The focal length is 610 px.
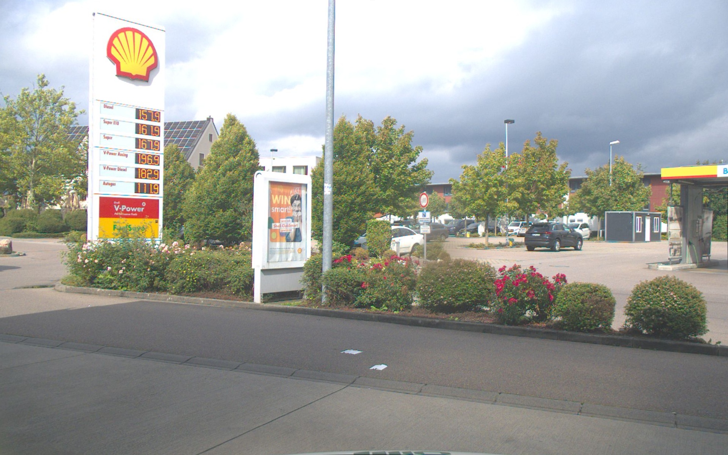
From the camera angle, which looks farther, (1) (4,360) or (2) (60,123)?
(2) (60,123)

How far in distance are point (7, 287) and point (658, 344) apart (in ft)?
52.5

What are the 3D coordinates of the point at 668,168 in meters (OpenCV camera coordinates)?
(11.29, -1.99, 23.15)

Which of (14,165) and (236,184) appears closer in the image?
(236,184)

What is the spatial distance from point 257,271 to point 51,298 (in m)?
4.79

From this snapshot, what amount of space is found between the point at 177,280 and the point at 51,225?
45210 millimetres

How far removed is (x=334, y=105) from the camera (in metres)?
12.1

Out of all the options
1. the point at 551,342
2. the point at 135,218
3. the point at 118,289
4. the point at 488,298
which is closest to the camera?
the point at 551,342

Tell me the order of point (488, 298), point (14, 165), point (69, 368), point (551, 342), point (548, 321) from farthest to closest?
point (14, 165) > point (488, 298) > point (548, 321) > point (551, 342) > point (69, 368)

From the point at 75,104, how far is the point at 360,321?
5940 cm

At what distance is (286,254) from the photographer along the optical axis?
1340cm

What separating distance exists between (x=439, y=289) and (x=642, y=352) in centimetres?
343

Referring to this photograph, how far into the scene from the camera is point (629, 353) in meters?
7.74

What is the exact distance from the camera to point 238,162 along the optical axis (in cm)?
3256

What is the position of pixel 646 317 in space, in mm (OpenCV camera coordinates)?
(3783, 1226, 8366)

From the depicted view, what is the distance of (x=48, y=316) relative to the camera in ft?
35.6

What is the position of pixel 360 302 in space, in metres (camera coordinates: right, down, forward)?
(-0.18, 1.43, 11.68)

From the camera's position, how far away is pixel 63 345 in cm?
842

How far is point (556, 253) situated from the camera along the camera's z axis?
33.4 metres

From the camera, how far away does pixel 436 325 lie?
9.70 m

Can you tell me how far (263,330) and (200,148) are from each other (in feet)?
238

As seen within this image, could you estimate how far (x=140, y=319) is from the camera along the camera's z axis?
34.5 feet

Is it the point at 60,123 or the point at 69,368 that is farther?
the point at 60,123
